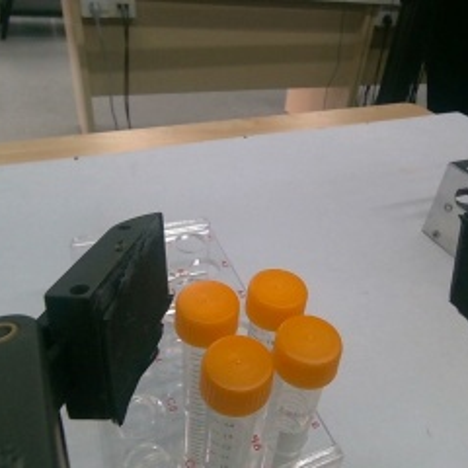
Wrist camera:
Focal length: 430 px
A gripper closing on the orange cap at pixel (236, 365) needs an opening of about 1.9 cm.
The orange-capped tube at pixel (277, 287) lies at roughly 14.5 cm from the camera.
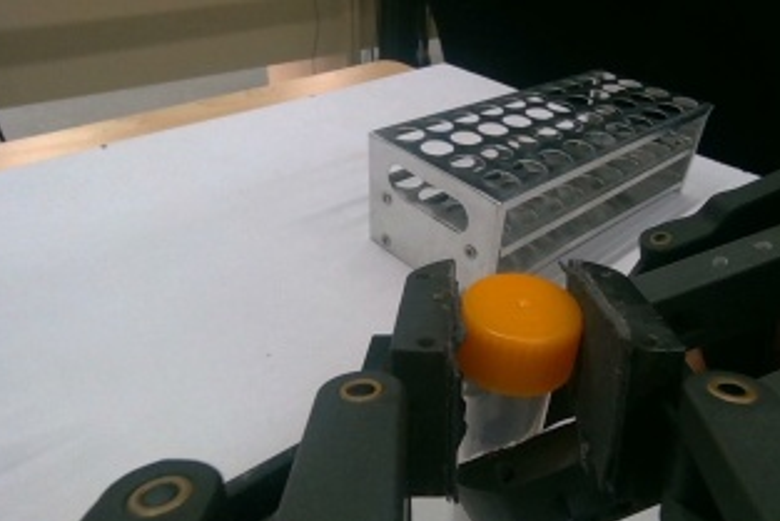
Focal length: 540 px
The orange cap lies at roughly 9.9 cm from the camera.
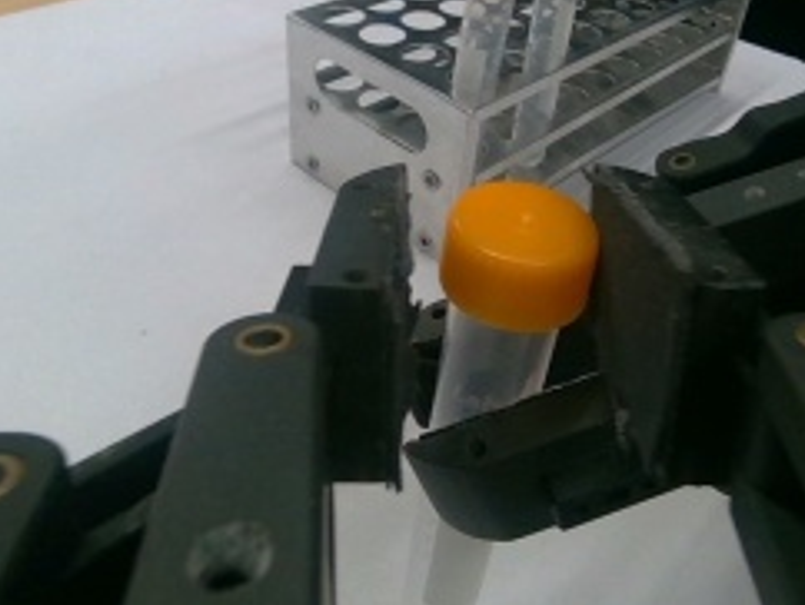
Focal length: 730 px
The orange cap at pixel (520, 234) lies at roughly 9.9 cm from the camera.
